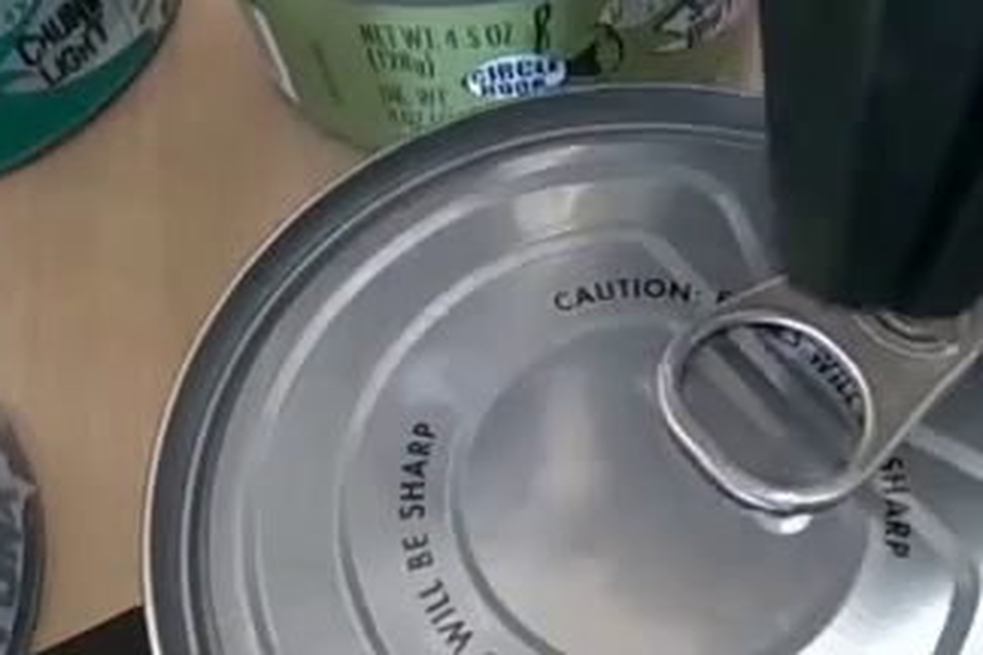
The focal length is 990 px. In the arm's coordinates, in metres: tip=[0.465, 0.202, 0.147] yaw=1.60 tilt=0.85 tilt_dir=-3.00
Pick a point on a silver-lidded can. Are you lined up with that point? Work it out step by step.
Silver-lidded can: at (668, 547)
Where the gripper would land, going straight down: (645, 605)
Error right in the picture ≈ 0.004 m
Error up in the picture ≈ -0.006 m (measured in the arm's xy plane; from this camera angle, the point appears above the landing spot)
Picture right, in the arm's axes = (cos(yaw), sin(yaw)) = (cos(1.60), sin(1.60)) = (-0.029, 1.000)
Picture up, in the arm's axes = (-sin(yaw), cos(yaw)) = (-1.000, -0.029)
Move = error right × picture right + error up × picture up = 0.004 × (-0.029, 1.000) + (-0.006) × (-1.000, -0.029) = (0.006, 0.004) m
Goal = tip + move = (0.465, 0.202) + (0.006, 0.004) = (0.471, 0.206) m
Length of the move = √(0.006² + 0.004²) = 0.007 m
Lined up (within 0.02 m)? 0.007 < 0.02, so yes
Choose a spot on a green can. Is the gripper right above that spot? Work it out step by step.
Green can: at (486, 1)
Where the gripper would land, going straight down: (645, 605)
Error right in the picture ≈ -0.013 m
Error up in the picture ≈ 0.061 m
Picture right, in the arm's axes = (cos(yaw), sin(yaw)) = (cos(1.60), sin(1.60)) = (-0.029, 1.000)
Picture up, in the arm's axes = (-sin(yaw), cos(yaw)) = (-1.000, -0.029)
Move = error right × picture right + error up × picture up = -0.013 × (-0.029, 1.000) + 0.061 × (-1.000, -0.029) = (-0.061, -0.015) m
Goal = tip + move = (0.465, 0.202) + (-0.061, -0.015) = (0.404, 0.187) m
Length of the move = √((-0.061)² + (-0.015)²) = 0.063 m
Lined up (within 0.02 m)? 0.063 ≥ 0.02, so no
